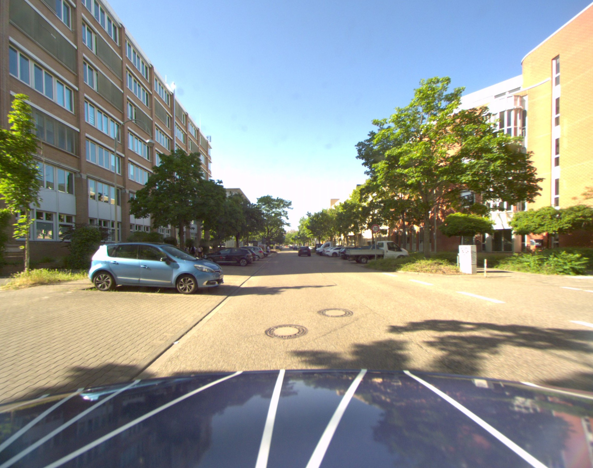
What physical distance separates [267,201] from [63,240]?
123ft

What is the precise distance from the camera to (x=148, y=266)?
7362 mm

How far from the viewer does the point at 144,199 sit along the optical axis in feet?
57.9

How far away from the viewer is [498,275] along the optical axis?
40.6ft

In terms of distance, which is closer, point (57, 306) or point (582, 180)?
point (57, 306)

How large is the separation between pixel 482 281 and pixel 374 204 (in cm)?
1859

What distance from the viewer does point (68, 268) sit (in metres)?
13.0

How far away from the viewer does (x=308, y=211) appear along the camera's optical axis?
58.2 metres

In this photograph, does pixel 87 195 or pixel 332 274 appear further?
pixel 87 195

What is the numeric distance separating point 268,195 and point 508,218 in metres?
42.4

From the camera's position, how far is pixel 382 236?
4635cm

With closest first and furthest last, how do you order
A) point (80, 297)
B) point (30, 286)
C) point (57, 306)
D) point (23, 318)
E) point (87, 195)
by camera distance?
point (23, 318)
point (57, 306)
point (80, 297)
point (30, 286)
point (87, 195)

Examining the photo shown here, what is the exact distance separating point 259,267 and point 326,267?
536 centimetres

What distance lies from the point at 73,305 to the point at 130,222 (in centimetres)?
2389

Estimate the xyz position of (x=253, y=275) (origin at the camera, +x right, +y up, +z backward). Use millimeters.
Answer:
(-2585, -2481, -14036)

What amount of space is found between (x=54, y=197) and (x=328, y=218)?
45096 millimetres

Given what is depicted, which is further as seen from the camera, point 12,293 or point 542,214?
point 542,214

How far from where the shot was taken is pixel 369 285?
9577mm

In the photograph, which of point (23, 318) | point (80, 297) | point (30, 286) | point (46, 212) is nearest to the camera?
point (23, 318)

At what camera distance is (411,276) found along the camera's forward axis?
12592mm

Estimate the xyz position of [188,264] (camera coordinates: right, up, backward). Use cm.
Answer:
(-363, -104, -782)

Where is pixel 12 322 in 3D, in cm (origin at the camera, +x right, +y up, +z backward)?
(-572, -178, -440)

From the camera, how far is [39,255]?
51.1 feet
